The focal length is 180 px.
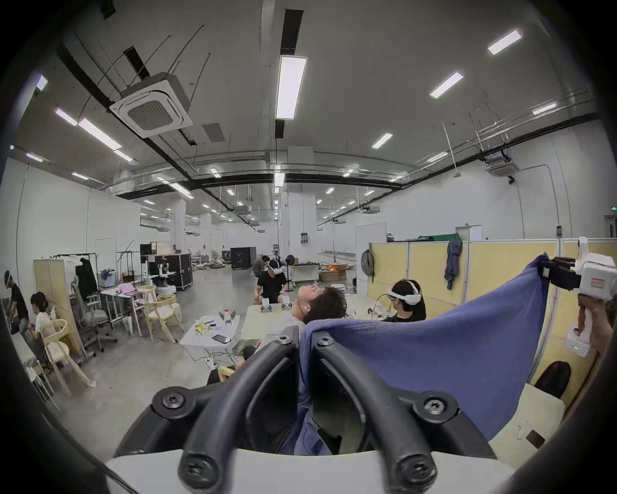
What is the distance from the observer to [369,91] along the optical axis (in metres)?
3.42

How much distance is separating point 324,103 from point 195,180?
4.64 m

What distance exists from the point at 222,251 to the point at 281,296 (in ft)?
21.25

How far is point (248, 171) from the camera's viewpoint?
571.4cm

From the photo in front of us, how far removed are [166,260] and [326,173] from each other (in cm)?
653.6

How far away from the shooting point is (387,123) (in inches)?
186.64

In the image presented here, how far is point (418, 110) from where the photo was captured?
3804 mm

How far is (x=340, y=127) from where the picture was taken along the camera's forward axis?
518.0cm

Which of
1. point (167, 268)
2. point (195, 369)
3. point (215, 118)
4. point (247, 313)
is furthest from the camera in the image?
point (167, 268)

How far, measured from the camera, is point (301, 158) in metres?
6.38

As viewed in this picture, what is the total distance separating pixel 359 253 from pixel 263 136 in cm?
501.7

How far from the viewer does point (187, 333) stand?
121.8 centimetres

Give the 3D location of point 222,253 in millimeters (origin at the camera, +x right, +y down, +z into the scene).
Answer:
(-4098, 248, 8054)

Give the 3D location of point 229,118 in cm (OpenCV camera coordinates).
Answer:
(-233.6, -383.3, 419.1)

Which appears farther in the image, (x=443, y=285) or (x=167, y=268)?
(x=167, y=268)

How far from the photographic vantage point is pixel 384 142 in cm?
587.9

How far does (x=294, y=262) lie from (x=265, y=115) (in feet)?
15.33

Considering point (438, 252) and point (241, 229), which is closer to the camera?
point (438, 252)

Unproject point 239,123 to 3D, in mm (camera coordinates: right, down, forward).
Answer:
(-2135, -3828, 4550)

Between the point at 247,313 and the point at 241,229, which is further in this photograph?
the point at 241,229

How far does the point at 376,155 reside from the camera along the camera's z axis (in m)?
7.06

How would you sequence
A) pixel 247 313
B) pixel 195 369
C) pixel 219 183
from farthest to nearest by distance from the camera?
pixel 219 183 → pixel 247 313 → pixel 195 369

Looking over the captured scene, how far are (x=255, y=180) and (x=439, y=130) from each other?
22.102 feet
